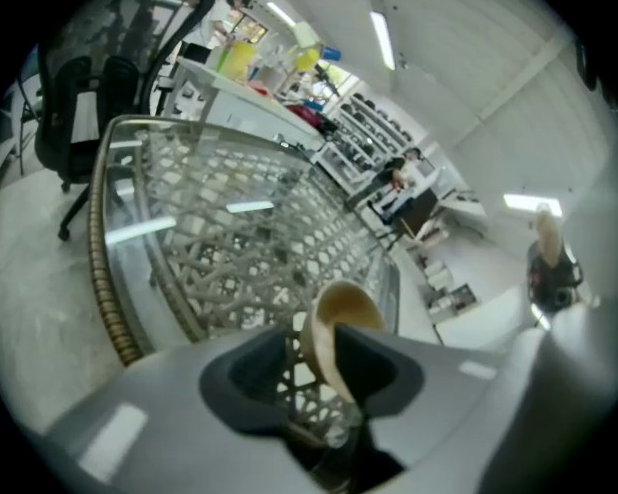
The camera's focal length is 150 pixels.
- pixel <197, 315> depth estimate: 0.102 metres.
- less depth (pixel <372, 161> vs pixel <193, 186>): Pixel <193, 186>.
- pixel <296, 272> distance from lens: 0.203 metres.
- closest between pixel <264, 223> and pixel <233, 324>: Pixel <233, 324>.
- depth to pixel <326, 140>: 0.506 metres.
